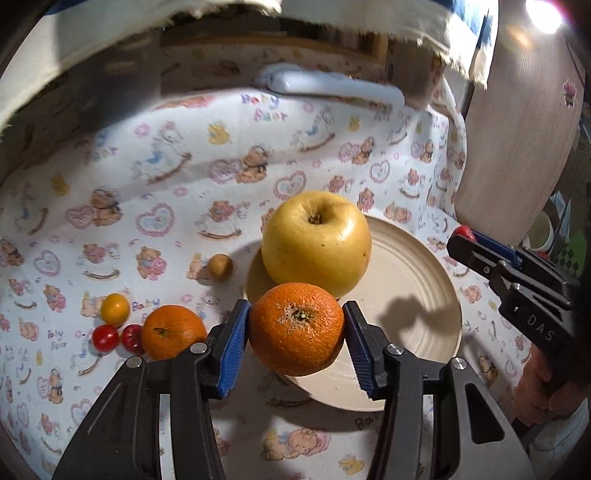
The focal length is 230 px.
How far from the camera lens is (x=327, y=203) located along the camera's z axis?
16.2 centimetres

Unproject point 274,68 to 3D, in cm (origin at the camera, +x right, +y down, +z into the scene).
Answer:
(-2.3, -21.1, 20.7)

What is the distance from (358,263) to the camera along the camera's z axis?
0.495ft

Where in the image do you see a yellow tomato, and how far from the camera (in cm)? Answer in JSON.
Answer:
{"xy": [115, 308], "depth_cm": 14.1}

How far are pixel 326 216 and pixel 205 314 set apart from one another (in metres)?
0.127

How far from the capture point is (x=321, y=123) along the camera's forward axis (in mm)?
182

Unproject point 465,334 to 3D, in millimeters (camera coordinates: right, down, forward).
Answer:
(179, 92, 173)

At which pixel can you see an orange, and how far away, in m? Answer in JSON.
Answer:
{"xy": [296, 328], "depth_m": 0.093}

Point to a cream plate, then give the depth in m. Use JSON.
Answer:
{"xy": [406, 295], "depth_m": 0.197}

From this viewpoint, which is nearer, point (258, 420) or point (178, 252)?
point (258, 420)

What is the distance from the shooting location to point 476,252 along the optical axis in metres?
0.118

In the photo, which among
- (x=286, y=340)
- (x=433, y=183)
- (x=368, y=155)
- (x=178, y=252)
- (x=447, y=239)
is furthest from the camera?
(x=433, y=183)

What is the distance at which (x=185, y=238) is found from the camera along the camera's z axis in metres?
0.195

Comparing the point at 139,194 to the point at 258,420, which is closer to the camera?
the point at 258,420

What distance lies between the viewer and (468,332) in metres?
0.174

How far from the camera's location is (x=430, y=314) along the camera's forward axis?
0.602 feet

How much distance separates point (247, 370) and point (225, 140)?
17.2cm

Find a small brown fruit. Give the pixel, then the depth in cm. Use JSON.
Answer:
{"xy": [220, 267], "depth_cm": 18.8}

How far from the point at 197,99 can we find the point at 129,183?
7.9cm

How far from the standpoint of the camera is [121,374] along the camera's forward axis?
5.1cm

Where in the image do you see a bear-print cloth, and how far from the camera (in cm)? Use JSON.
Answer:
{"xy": [148, 185], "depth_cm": 14.3}

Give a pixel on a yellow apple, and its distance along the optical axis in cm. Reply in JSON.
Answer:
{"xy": [317, 242], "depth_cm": 14.0}

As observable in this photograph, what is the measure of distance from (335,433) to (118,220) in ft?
0.767
